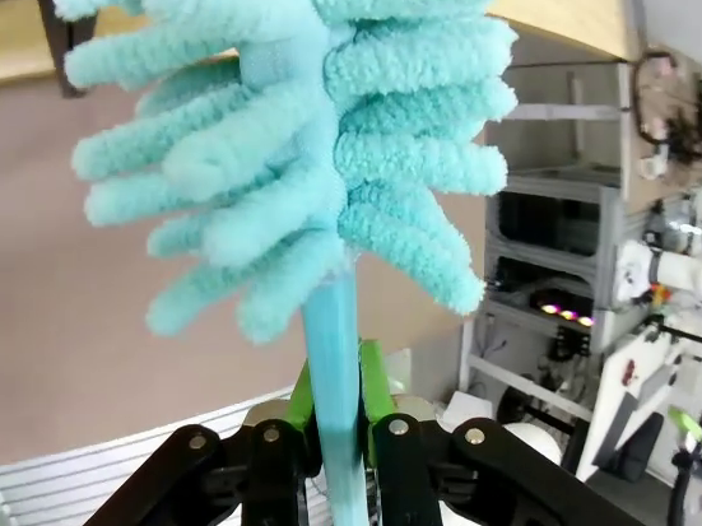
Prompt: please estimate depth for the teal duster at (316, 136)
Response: 89 mm

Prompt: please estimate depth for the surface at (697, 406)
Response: 2064 mm

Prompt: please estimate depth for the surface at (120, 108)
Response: 422 mm

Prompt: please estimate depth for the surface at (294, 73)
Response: 82 mm

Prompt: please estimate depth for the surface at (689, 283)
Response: 1242 mm

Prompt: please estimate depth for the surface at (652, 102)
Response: 1274 mm

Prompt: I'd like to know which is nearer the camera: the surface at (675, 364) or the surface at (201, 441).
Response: the surface at (201, 441)

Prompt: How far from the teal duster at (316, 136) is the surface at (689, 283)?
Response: 1616 mm

